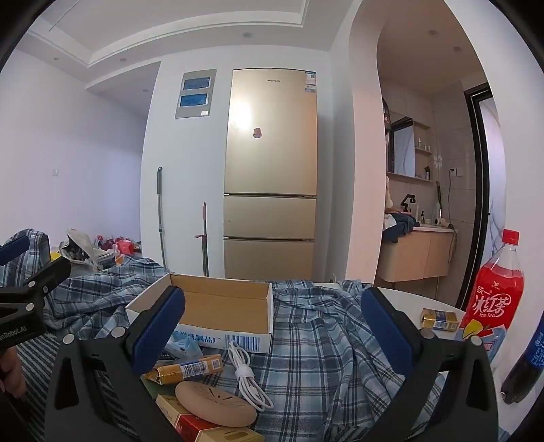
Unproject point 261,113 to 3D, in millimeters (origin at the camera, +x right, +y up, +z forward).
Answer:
(-53, 663, 1091)

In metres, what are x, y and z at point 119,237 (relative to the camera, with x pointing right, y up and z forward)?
(-2.445, -0.172, 2.717)

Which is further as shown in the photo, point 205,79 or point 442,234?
point 205,79

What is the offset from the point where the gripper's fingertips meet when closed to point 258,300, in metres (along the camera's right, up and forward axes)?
(-0.028, -0.125, 0.309)

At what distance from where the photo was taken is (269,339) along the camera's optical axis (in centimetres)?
27.3

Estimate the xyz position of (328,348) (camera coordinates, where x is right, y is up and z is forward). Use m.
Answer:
(0.090, -0.191, 0.280)

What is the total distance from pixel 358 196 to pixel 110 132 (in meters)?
3.428

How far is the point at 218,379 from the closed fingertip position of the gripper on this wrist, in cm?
19.2

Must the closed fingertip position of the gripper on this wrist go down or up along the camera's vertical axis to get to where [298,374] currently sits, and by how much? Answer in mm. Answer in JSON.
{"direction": "down", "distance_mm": 162}

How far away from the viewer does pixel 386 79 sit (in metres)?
1.487

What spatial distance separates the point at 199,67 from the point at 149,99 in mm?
1553

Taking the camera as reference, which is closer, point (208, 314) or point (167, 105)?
point (208, 314)

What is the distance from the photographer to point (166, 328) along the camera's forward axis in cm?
7.9

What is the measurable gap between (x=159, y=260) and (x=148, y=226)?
332 mm

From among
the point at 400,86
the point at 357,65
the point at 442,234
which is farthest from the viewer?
the point at 400,86

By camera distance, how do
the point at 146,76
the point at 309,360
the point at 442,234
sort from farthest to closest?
the point at 146,76
the point at 442,234
the point at 309,360

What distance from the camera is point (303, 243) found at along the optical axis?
119.8 centimetres

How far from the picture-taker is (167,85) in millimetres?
1503

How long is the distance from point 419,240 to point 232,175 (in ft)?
4.492

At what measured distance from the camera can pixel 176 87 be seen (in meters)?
1.511

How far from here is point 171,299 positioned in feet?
0.293

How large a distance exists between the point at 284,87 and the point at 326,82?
31.91 inches

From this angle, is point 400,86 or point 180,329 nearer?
point 180,329

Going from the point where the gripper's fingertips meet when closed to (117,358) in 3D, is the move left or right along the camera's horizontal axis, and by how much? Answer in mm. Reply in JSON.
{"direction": "left", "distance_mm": 53}

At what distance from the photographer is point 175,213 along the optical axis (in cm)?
169.0

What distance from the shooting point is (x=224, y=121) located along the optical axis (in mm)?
1583

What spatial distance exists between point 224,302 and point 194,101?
1.808 meters
